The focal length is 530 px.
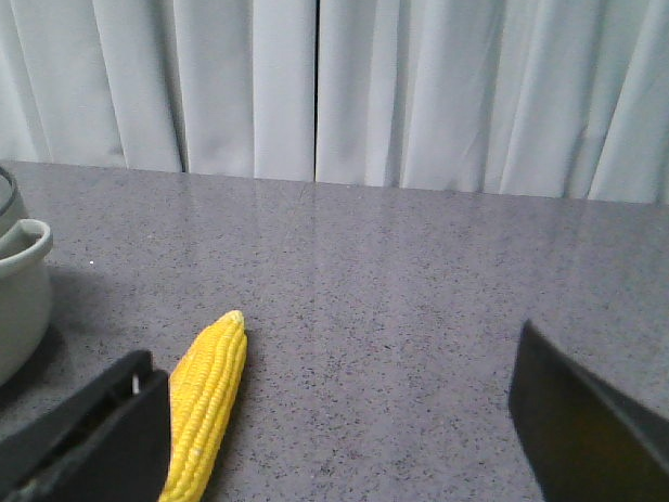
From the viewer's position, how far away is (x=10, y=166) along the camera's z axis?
79.0cm

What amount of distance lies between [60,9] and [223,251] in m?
0.41

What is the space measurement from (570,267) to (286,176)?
402 mm

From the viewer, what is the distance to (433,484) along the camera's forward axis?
0.35m

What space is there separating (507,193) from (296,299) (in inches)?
15.78

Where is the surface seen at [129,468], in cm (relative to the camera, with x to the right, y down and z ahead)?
(-3.7, 4.0, 9.9)

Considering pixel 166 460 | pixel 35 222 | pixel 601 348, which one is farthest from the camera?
pixel 601 348

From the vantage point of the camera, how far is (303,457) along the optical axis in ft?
1.20

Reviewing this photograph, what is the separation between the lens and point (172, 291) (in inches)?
20.80

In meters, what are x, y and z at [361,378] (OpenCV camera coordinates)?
(0.022, 0.102, 0.432)

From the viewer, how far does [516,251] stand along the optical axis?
2.056ft

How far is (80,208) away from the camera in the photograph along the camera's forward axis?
676 mm

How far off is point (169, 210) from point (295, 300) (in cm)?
25.4

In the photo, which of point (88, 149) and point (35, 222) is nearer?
point (35, 222)

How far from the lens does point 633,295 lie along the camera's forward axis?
55.5 centimetres

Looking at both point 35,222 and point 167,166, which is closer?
point 35,222

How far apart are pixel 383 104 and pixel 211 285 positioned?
1.164 feet

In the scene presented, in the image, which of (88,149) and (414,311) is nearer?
(414,311)

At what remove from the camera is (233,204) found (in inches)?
27.83

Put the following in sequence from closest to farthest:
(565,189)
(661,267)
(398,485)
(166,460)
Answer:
(166,460) → (398,485) → (661,267) → (565,189)

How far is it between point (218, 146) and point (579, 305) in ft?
1.71

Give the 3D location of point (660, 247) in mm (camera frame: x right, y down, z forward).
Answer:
(389, -4, 649)

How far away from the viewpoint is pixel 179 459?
0.31 metres
